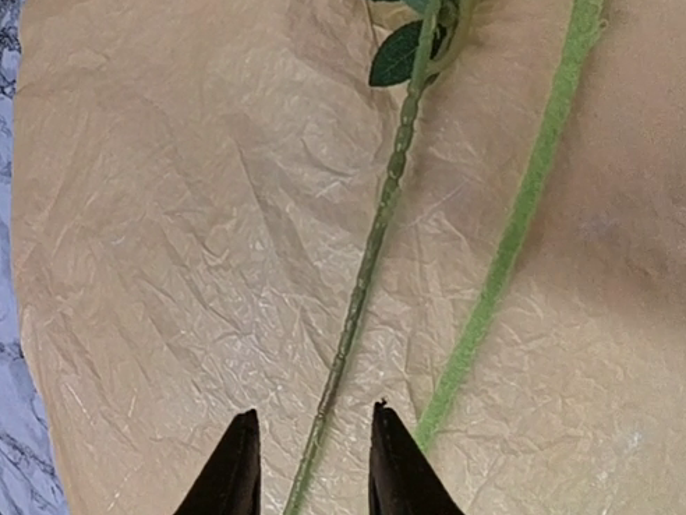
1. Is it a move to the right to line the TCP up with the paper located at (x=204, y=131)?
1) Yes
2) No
2) No
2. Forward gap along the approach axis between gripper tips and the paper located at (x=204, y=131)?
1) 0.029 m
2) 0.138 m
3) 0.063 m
2) 0.138 m
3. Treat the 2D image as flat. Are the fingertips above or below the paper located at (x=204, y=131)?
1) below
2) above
1) below
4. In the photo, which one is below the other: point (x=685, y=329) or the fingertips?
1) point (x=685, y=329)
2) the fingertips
2) the fingertips
